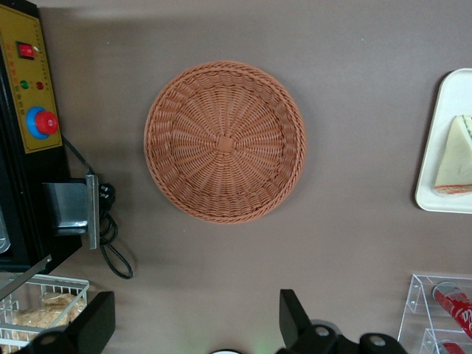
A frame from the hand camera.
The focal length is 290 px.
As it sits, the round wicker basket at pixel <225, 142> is 2.3 in tall.
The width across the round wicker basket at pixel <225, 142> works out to 11.4 in.
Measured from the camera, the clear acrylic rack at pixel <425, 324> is 25.3 in away.
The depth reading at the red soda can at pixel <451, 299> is 22.7 in.
